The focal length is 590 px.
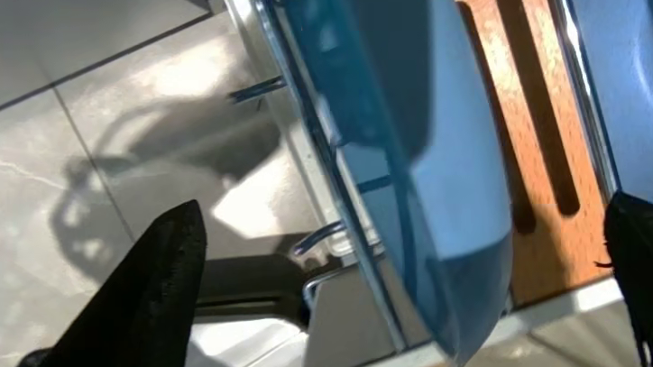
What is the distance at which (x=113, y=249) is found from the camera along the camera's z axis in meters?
0.84

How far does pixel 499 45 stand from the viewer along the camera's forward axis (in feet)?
0.67

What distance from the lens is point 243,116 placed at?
2.598ft

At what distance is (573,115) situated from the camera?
0.21 metres

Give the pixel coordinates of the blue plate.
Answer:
[414, 140]

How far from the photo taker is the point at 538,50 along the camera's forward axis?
0.20m
